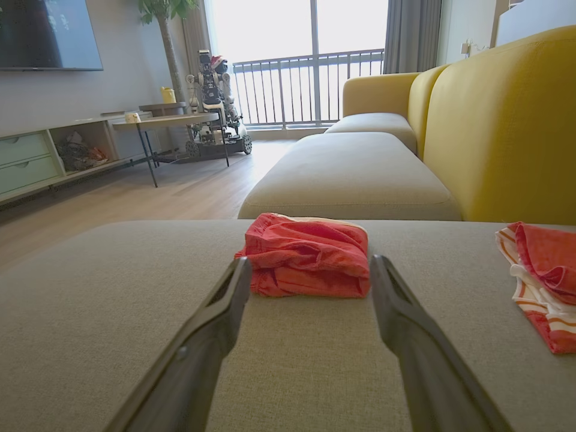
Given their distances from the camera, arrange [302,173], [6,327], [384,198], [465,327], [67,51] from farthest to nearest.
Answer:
[67,51], [302,173], [384,198], [6,327], [465,327]

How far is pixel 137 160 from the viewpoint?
3.232 m

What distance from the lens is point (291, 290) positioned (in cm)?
30.6

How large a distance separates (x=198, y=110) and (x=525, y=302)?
3.348 meters

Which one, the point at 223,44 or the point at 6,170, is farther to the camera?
the point at 223,44

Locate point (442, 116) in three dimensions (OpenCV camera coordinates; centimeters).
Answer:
(60.2, -38.7, 114.5)

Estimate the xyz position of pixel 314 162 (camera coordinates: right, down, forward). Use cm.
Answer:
(9.3, -18.5, 104.0)

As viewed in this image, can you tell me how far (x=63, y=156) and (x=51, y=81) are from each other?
0.629 meters

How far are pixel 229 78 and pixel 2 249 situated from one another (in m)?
2.430

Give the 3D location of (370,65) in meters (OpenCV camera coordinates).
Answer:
(1.031, -1.879, 3.770)

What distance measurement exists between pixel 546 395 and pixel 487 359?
0.044 metres

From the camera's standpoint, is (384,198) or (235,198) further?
(235,198)

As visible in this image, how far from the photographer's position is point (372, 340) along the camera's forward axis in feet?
0.830

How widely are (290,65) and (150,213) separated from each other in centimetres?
313.1

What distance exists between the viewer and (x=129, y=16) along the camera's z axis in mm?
3216

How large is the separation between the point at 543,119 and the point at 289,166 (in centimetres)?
68.6

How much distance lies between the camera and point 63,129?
2522mm

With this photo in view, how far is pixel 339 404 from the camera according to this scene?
0.208m

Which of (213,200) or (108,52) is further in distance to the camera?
(108,52)

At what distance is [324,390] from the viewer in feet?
0.717

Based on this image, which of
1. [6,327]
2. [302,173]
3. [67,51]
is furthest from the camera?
[67,51]

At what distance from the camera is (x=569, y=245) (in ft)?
0.993

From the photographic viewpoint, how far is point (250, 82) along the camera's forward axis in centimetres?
432.6
